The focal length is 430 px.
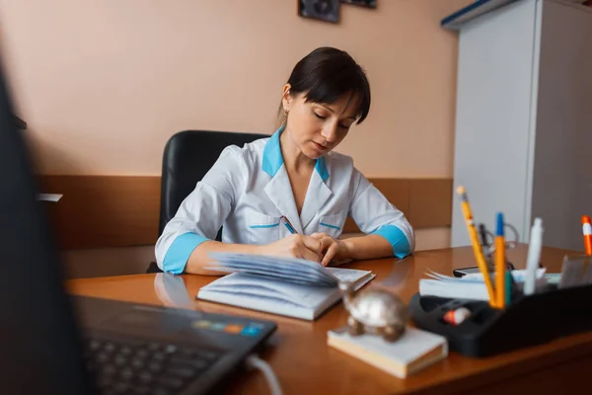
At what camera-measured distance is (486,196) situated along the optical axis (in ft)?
6.27

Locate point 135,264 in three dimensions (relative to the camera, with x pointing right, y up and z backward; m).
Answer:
(-0.56, -0.23, -1.50)

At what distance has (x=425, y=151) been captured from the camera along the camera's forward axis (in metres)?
2.04

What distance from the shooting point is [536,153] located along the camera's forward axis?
5.60 ft

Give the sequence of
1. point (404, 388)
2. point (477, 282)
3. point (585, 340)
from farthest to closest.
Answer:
point (477, 282) > point (585, 340) > point (404, 388)

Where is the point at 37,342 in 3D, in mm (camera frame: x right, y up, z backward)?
(-122, -69, -205)

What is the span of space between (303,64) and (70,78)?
81 centimetres

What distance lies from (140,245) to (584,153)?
1.85 metres

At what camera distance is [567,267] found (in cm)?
51

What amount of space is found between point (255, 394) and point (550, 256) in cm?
89

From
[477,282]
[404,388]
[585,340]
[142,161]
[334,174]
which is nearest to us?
[404,388]

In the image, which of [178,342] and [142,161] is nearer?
[178,342]

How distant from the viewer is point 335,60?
102 centimetres

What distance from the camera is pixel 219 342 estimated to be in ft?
1.31

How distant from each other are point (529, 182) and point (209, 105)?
129 centimetres

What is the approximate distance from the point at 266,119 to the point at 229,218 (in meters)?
0.65

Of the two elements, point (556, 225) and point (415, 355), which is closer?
point (415, 355)

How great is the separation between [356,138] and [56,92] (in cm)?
113

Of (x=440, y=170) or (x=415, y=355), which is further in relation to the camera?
(x=440, y=170)

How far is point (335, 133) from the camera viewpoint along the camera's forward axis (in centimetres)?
104

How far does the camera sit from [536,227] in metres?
0.51

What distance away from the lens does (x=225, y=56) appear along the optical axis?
62.5 inches

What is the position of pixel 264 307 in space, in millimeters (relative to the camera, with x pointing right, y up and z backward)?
(-41, -145, -567)
